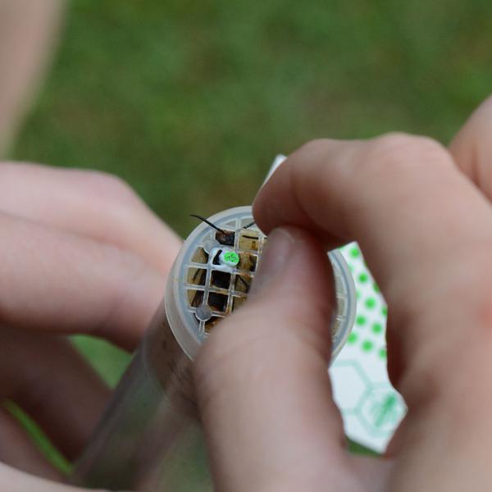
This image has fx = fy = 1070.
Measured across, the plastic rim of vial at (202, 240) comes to 0.031 metres.
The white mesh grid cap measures 0.031 metres across.
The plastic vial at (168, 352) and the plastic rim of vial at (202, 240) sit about 0.023 metres from each other.
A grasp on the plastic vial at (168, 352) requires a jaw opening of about 0.034 metres.
